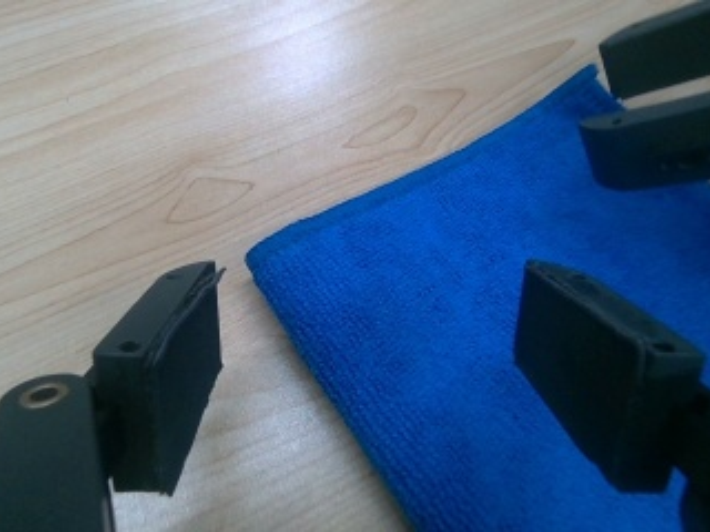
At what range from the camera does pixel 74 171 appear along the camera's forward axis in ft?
0.504

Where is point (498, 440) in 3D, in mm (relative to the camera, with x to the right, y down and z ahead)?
(31, 38, 107)

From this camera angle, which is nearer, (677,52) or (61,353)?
(61,353)

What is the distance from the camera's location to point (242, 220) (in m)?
0.154

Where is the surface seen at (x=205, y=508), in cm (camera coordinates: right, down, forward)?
(-3.6, 5.8, 11.2)

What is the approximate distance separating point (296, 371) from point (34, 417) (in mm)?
77

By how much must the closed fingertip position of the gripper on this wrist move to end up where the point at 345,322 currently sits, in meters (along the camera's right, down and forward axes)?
(-0.003, 0.006, 0.005)

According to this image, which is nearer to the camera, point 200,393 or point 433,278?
point 200,393

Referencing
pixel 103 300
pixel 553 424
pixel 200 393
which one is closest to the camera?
pixel 200 393

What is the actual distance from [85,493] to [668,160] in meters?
0.156

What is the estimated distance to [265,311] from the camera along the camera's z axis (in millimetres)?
137

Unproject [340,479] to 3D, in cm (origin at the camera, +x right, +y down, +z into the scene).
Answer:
(-0.4, 5.4, 12.0)

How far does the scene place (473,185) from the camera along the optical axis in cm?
17.0

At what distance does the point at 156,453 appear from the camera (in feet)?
0.223

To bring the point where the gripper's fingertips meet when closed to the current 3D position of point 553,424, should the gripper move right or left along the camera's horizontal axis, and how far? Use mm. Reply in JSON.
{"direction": "right", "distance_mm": 44}

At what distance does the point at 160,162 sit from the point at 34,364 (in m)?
0.076

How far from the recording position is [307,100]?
186 millimetres

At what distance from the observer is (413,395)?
0.111m

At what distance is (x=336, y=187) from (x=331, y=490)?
96 mm

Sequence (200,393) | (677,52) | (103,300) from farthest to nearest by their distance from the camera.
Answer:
1. (677,52)
2. (103,300)
3. (200,393)

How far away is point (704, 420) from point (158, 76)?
0.631 feet

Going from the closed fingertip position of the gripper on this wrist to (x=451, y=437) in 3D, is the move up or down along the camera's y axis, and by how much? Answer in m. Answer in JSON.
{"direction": "down", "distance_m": 0.029}

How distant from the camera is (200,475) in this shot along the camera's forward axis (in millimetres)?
116

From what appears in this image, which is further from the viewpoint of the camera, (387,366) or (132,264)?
(132,264)

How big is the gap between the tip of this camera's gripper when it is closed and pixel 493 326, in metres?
0.042

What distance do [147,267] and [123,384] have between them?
0.271 feet

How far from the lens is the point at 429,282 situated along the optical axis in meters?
0.140
